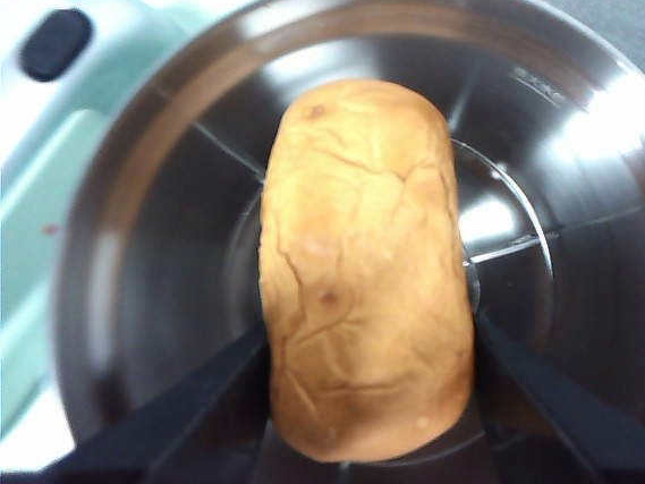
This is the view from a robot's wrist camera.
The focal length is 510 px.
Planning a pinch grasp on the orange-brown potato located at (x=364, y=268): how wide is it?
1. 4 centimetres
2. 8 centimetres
1. 4 centimetres
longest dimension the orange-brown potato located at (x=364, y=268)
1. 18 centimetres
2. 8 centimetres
2. 8 centimetres
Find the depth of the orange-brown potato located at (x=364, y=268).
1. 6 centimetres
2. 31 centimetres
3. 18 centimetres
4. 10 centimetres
4. 10 centimetres
